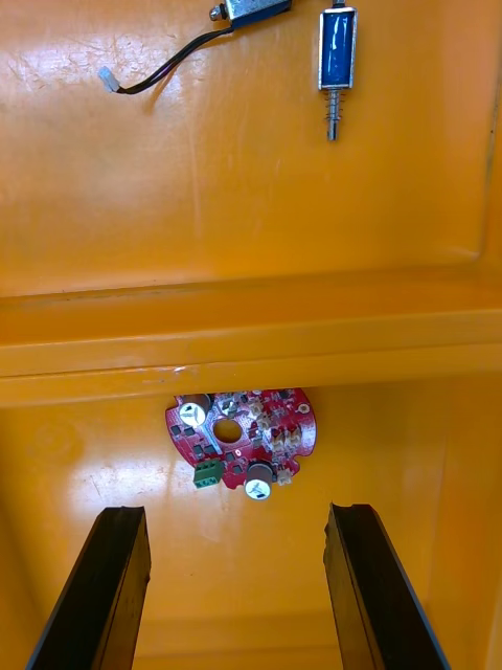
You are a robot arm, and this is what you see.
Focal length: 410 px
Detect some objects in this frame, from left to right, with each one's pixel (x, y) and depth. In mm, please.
red circuit board: [278, 427], 244 mm
blue solenoid: [338, 24], 175 mm

